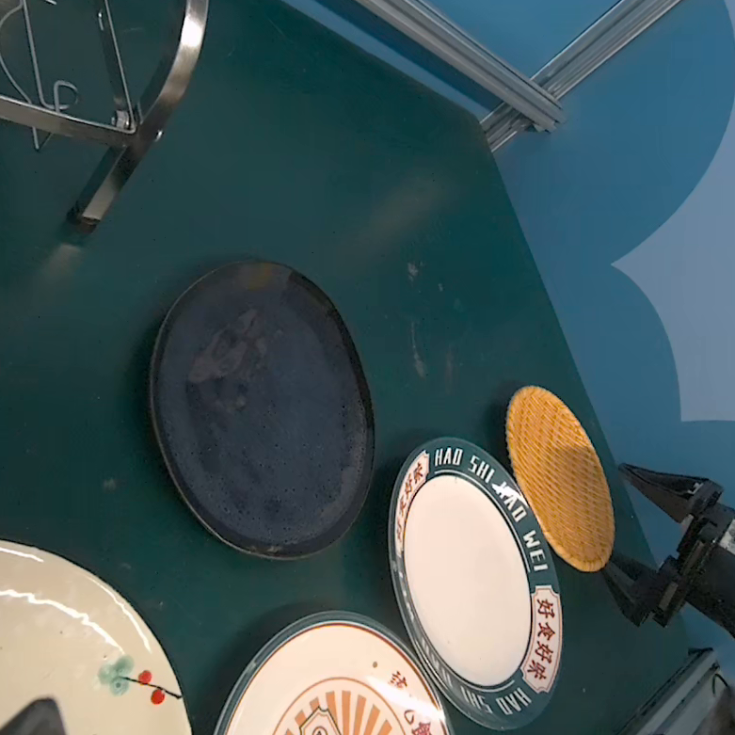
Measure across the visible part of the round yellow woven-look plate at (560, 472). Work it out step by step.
Actual size ≈ 18.1 cm
Edges: (517, 392), (606, 560)
Size in pixels = √((606 - 517)² + (560 - 392)²) = 190 px
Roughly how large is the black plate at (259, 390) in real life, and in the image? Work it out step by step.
Actual size ≈ 17.5 cm
Edges: (215, 269), (308, 553)
Size in pixels = √((308 - 215)² + (553 - 269)²) = 299 px
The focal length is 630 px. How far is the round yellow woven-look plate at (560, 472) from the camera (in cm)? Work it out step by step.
Distance = focal length × actual size / size in pixels = 630 × 18.1 / 190 = 60.0 cm
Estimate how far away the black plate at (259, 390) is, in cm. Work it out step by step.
Distance = focal length × actual size / size in pixels = 630 × 17.5 / 299 = 36.9 cm
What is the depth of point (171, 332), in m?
0.363
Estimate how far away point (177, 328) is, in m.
0.368
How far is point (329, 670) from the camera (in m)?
0.356
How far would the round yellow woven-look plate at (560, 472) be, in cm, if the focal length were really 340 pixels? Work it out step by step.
Distance = focal length × actual size / size in pixels = 340 × 18.1 / 190 = 32.4 cm
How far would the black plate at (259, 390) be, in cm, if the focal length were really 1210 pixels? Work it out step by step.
Distance = focal length × actual size / size in pixels = 1210 × 17.5 / 299 = 70.8 cm
